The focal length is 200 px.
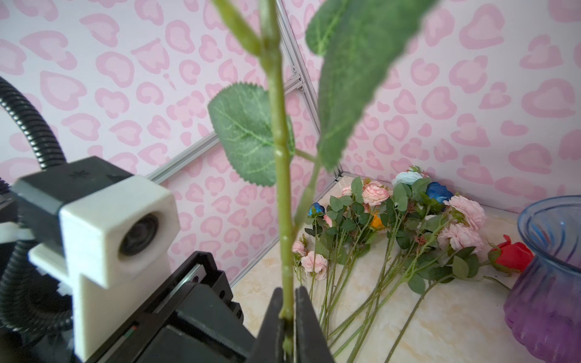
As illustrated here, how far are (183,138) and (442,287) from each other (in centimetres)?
71.0

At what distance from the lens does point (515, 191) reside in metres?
0.441

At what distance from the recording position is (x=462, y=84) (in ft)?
1.333

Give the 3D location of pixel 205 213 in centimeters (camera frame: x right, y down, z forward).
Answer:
(-27.0, 9.4, 66.2)

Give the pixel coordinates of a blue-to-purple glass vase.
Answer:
(550,283)

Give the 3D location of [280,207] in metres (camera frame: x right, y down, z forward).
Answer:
(-0.003, 0.008, 0.069)

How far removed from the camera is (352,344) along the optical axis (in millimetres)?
406

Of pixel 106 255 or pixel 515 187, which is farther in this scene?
pixel 515 187

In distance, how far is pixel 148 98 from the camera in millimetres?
524

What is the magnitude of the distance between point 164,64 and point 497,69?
0.718m

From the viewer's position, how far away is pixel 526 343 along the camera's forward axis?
0.949ft

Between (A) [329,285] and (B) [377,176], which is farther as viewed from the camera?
(B) [377,176]

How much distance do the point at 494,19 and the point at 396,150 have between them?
33.0 cm

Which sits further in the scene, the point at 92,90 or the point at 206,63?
the point at 206,63

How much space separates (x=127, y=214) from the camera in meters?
0.074

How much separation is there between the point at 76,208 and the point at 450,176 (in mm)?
683

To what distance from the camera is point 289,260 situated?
0.241ft

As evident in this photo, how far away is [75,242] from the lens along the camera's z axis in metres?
0.067
